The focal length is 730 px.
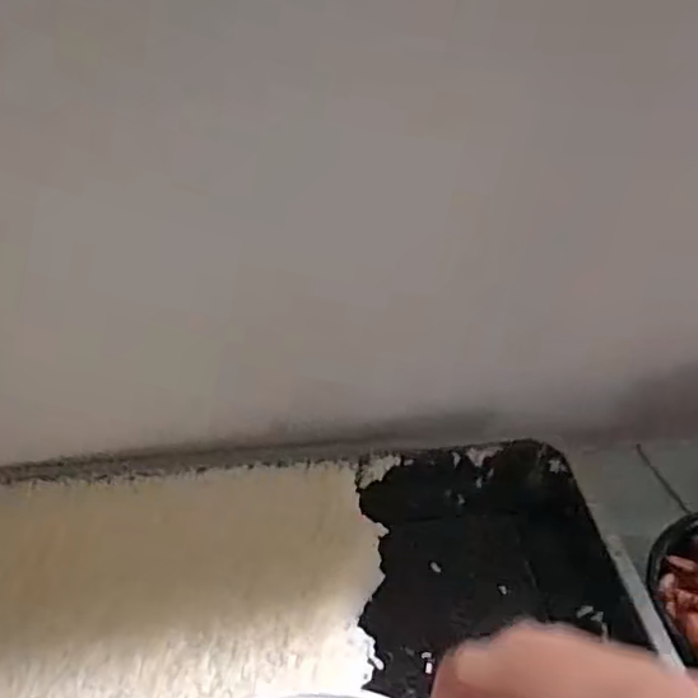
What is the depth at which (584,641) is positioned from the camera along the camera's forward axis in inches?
9.03

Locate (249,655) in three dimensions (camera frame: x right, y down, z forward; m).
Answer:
(-0.070, 0.216, 0.477)

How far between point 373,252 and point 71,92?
28.6 cm

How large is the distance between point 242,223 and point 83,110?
0.158 metres

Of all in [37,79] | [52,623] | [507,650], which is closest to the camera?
[507,650]

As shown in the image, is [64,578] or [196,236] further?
[196,236]

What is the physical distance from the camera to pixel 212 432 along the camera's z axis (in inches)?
27.02

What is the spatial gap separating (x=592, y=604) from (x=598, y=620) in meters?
0.015

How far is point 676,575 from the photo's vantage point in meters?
0.536

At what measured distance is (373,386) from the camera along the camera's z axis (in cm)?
72.6

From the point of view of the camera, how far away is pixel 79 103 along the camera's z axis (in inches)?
24.30

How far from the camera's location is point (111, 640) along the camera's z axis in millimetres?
492

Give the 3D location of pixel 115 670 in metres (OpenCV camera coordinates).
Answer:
(-0.163, 0.225, 0.469)

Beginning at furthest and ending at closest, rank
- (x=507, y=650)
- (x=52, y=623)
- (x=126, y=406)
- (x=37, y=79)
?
1. (x=126, y=406)
2. (x=37, y=79)
3. (x=52, y=623)
4. (x=507, y=650)

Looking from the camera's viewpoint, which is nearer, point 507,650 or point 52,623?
point 507,650

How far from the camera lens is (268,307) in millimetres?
702

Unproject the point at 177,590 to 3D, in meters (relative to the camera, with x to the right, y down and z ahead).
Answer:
(-0.133, 0.190, 0.535)

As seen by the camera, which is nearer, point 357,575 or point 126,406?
point 357,575

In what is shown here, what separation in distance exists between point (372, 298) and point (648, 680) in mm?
538

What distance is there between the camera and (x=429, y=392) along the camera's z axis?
29.34 inches

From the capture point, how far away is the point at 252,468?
64.1 centimetres

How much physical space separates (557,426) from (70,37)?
0.545 m

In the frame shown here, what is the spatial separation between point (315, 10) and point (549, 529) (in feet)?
1.558
